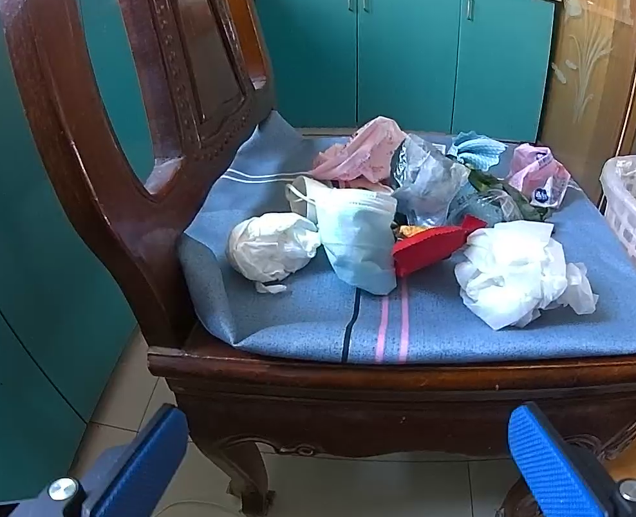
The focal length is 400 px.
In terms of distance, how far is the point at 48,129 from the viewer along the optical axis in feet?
0.518

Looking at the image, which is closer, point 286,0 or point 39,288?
point 39,288

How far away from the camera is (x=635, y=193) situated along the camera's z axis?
39.8 cm

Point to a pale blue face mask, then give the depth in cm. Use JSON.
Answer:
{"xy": [355, 245], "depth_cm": 26.7}

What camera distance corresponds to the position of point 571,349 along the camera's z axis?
0.218 m

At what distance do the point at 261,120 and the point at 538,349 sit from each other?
1.307ft

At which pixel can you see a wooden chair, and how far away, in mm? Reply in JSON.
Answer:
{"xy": [413, 390], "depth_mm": 236}

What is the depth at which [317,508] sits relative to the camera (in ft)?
1.689

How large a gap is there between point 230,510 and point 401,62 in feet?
5.334

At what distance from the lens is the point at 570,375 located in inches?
8.66

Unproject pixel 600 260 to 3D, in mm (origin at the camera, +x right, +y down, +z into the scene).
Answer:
(258, -4, 296)

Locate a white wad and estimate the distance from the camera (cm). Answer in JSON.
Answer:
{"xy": [268, 253], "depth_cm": 29.1}

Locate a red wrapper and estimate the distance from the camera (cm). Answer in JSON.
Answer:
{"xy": [429, 253], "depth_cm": 26.0}

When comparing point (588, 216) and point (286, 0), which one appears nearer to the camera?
point (588, 216)

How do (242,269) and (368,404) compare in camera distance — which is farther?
(242,269)

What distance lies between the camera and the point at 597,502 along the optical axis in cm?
5.3

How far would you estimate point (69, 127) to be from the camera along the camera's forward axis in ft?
0.531

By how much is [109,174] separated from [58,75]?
64 millimetres

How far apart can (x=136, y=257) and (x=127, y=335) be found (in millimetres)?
638

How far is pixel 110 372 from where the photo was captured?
683 millimetres

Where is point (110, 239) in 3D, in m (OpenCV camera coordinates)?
(-0.114, -0.012, 0.197)
